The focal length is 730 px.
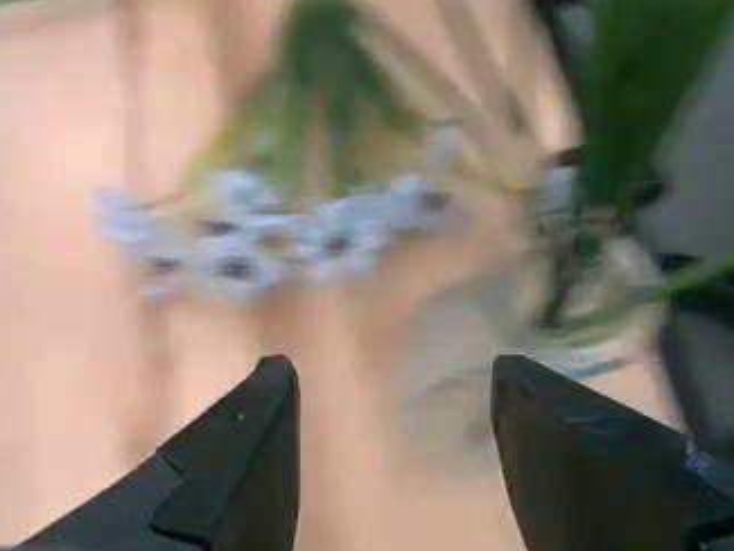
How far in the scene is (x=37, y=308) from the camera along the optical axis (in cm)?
32.1

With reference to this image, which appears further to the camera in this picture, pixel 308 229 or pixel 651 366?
pixel 651 366

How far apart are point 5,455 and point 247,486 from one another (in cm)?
27.1

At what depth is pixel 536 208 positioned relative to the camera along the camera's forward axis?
1.245ft

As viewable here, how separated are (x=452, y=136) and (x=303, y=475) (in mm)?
190

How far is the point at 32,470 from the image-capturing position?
0.295 m

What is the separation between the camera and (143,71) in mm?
377

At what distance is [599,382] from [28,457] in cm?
25.7

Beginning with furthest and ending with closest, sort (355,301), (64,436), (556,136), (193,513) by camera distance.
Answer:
(556,136) → (355,301) → (64,436) → (193,513)

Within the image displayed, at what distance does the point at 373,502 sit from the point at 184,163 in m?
0.185

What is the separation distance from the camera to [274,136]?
36.1 cm

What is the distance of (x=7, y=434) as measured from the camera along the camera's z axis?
0.980ft

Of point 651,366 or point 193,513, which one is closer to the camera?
point 193,513

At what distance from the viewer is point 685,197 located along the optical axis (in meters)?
1.464

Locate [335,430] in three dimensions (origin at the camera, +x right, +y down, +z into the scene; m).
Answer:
(-0.014, 0.068, 0.321)

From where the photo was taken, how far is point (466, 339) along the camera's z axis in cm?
34.6

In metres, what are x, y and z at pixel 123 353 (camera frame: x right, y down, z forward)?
(-0.109, 0.035, 0.319)

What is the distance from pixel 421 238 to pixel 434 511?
128 mm

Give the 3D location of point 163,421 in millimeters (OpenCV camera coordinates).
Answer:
(-88, 63, 311)

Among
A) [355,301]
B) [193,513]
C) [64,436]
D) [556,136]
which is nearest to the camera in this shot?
[193,513]

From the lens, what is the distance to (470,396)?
13.22 inches

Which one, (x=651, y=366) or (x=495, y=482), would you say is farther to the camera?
(x=651, y=366)

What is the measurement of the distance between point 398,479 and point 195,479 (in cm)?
26.2
